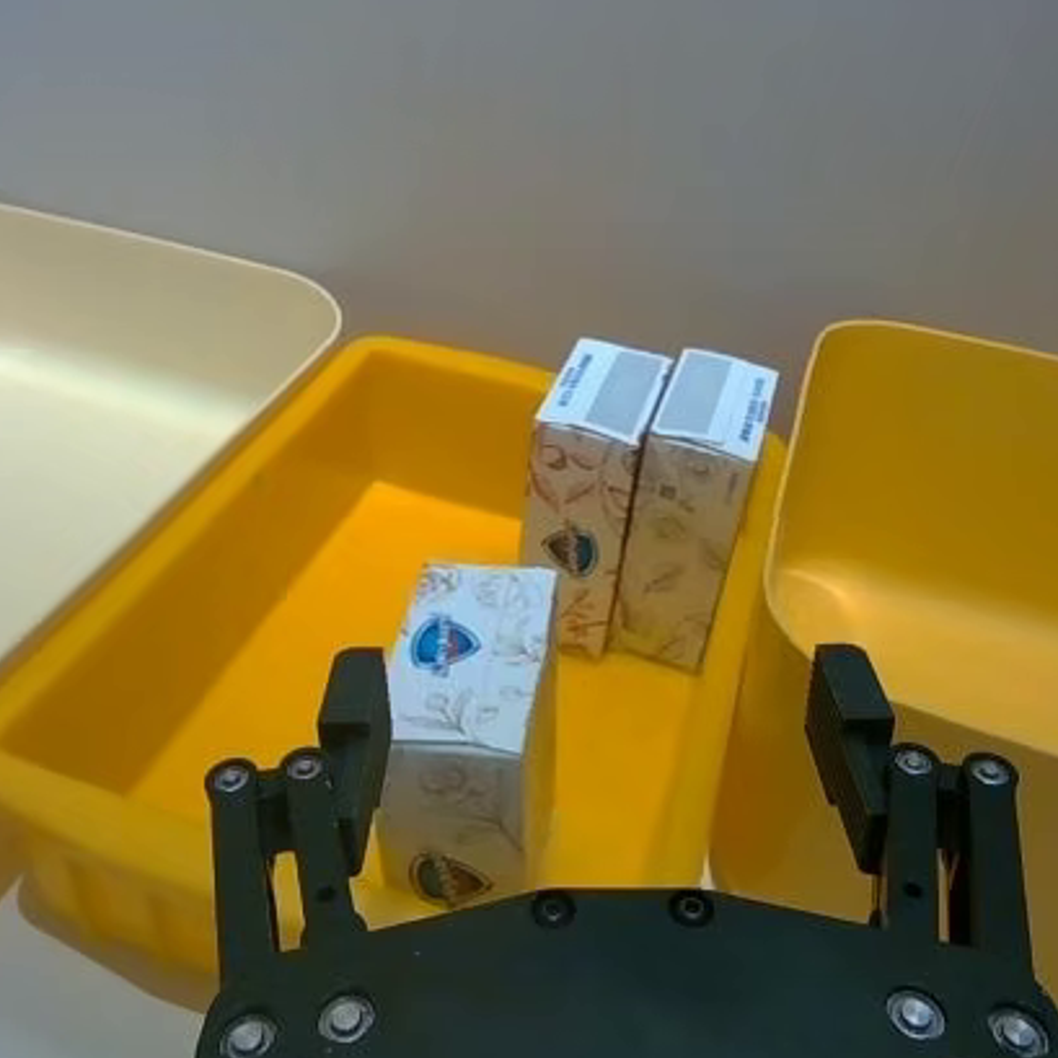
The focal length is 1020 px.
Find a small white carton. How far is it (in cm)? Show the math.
Location: (601, 399)
Edge pixels: (529, 482), (630, 505)
Size in the image = √((630 - 529)² + (505 - 482)²) = 104 px
True size ≈ 3.4 cm
Depth = focal length × true size / size in the image = 1020 × 3.4 / 104 = 33.3 cm
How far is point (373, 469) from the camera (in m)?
0.446
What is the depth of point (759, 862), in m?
0.278
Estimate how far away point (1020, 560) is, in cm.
40.4
